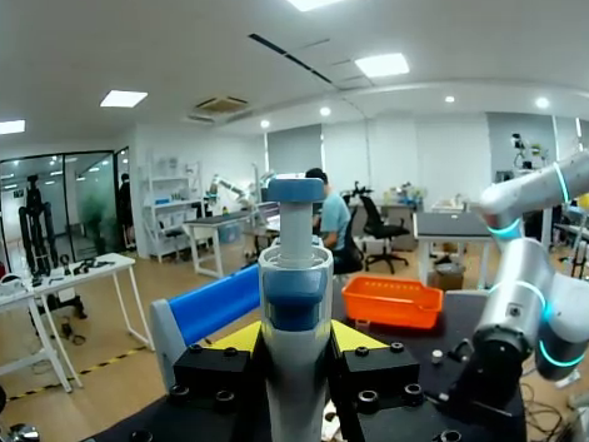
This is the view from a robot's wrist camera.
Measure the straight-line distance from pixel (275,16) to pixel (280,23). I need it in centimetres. About 12.2 cm, straight-line.
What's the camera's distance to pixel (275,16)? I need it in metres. The depth is 1.786 m.
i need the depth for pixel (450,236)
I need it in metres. 1.713 m, roughly.
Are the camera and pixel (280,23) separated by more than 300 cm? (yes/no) no
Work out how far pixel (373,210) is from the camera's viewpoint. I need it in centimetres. About 319.9 cm.
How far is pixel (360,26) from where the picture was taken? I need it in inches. It's 77.5 in away.
